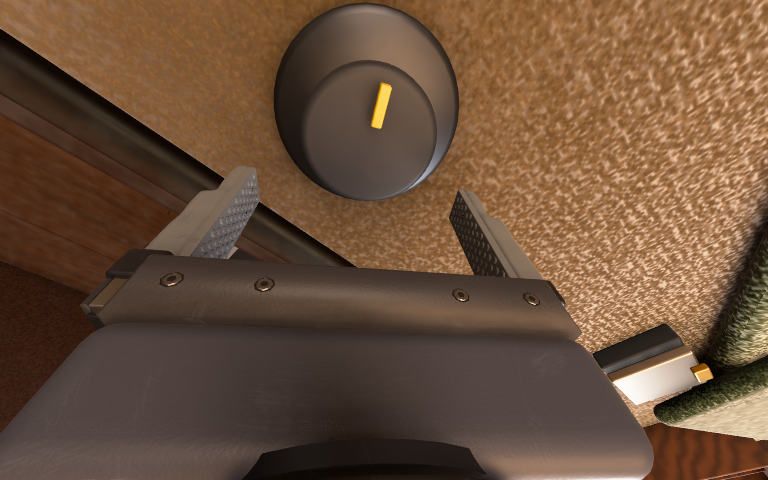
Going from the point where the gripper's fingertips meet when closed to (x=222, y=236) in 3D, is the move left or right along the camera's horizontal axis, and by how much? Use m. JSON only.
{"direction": "left", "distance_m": 0.051}

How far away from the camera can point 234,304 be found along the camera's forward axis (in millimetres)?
63

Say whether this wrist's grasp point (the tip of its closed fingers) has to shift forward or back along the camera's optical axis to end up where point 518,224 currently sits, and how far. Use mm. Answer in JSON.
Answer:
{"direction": "forward", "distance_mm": 74}

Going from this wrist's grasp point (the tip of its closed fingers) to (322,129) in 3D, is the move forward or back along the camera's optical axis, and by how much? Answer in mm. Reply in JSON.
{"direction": "back", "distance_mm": 27}

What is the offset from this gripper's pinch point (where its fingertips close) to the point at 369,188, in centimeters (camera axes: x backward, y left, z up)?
(0.7, -0.6, 0.2)

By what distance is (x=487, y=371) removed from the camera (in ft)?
0.192

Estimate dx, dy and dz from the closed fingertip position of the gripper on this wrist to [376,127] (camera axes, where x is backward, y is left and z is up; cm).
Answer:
(3.3, -1.0, 2.5)

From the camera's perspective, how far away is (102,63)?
151 millimetres

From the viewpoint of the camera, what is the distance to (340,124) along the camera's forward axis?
0.133m

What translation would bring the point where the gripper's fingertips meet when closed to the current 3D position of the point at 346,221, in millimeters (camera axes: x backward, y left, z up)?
(-62, 16, -11)

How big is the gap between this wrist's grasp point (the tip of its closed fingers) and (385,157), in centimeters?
2.8

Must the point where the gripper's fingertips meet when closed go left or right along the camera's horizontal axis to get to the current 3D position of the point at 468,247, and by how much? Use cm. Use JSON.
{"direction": "right", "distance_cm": 5.6}

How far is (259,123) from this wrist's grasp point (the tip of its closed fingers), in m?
0.079

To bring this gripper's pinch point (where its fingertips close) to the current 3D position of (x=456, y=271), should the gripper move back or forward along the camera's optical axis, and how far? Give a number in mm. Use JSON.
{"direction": "forward", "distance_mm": 104}

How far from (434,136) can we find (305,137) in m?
0.063

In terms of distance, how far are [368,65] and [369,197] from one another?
0.207 feet

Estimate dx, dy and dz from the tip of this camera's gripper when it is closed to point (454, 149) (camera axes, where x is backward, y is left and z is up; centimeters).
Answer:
(-3.1, -6.2, 3.6)

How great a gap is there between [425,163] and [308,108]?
62 millimetres

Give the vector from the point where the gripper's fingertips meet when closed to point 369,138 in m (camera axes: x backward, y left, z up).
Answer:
(0.023, -0.007, 0.024)

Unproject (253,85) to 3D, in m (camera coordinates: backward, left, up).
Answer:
(-0.162, 0.075, 0.088)
